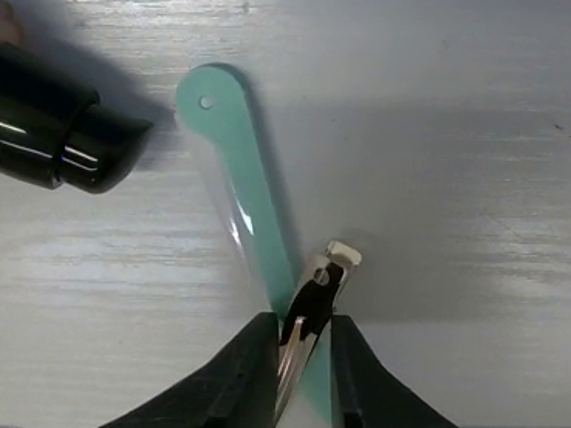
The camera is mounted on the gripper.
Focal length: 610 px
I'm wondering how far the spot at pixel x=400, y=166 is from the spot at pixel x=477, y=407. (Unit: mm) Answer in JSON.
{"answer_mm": 73}
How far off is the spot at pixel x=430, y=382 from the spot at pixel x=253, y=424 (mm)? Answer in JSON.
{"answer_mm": 74}
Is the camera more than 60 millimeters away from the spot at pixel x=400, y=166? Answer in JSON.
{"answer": true}
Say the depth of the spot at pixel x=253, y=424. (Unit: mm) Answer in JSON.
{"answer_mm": 101}
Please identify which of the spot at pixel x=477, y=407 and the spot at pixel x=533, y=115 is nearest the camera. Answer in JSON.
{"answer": "spot at pixel x=533, y=115"}
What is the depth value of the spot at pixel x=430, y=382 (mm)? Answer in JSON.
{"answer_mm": 159}
